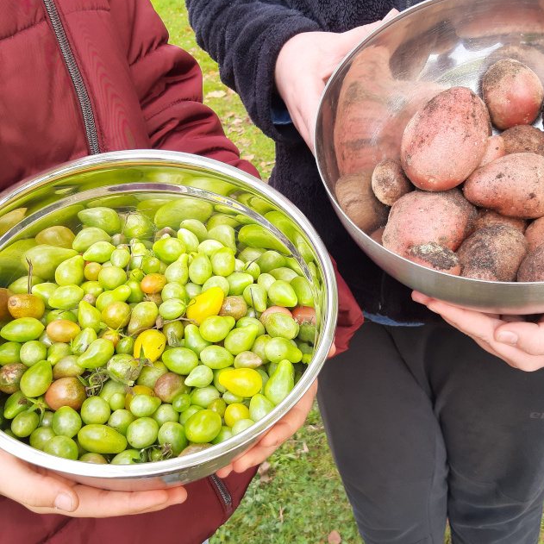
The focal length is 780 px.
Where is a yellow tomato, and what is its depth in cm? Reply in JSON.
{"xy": [205, 305], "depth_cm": 64.7}
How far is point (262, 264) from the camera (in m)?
0.698
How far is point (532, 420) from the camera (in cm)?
81.9
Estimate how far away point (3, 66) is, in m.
0.652
